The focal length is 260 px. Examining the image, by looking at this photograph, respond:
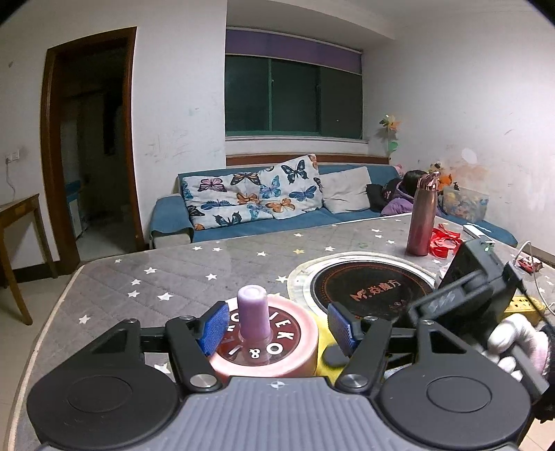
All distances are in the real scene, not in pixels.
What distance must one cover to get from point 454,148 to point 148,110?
288.9 cm

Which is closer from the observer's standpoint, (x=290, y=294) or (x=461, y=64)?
(x=290, y=294)

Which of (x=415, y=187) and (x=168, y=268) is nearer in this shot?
(x=168, y=268)

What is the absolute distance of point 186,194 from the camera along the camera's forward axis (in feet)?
6.228

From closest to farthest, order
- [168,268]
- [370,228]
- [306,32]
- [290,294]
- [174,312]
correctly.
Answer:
[174,312] < [290,294] < [168,268] < [370,228] < [306,32]

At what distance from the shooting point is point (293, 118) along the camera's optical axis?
9.499 ft

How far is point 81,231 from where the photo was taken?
2.779 m

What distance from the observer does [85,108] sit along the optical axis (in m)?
2.844

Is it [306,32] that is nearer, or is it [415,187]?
[415,187]

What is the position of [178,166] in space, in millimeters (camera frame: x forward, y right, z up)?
(2020, -867, 665)

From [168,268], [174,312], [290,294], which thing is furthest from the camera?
[168,268]

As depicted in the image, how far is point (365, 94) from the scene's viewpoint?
2957 mm

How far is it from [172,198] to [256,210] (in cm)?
65.1

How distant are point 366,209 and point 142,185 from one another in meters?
1.994

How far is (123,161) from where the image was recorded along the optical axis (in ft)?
10.860

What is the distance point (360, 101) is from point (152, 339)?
12.396 ft

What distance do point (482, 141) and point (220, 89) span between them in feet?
8.074

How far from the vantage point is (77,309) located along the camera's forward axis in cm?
36.3

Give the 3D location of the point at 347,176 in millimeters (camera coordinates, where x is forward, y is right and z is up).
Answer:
(2364, 647, 650)

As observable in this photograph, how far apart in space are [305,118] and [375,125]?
3.074 feet

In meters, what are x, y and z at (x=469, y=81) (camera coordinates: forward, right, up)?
(1.616, 1.846, 1.588)

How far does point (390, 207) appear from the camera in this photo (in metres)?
1.561
